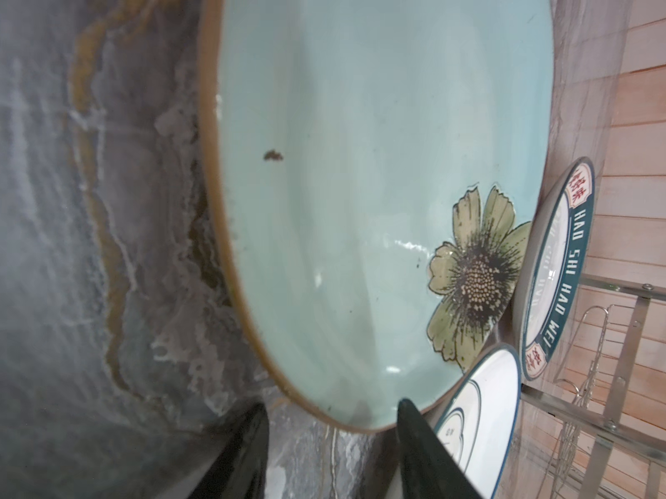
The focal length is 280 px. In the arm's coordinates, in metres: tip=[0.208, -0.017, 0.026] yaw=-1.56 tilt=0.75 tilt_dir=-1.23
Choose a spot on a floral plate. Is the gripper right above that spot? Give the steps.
Floral plate: at (374, 111)
Where the gripper would land: (333, 413)
Offset right in the picture ≈ 0.023 m
Offset up in the picture ≈ 0.092 m
Picture right, in the arm's axes = (cos(yaw), sin(yaw)) = (cos(-1.56), sin(-1.56)) = (0.011, -1.000)
Picture up, in the arm's axes = (-sin(yaw), cos(yaw)) = (1.000, 0.011)
Move = offset right · picture right + offset up · picture up = 0.023 · (0.011, -1.000) + 0.092 · (1.000, 0.011) = (0.092, -0.022) m
Target = tip + move = (0.208, -0.017) + (0.092, -0.022) = (0.300, -0.039) m
Length of the move = √(0.092² + (-0.022)²) = 0.095 m
Lined up (within 0.02 m)? 0.095 ≥ 0.02, so no
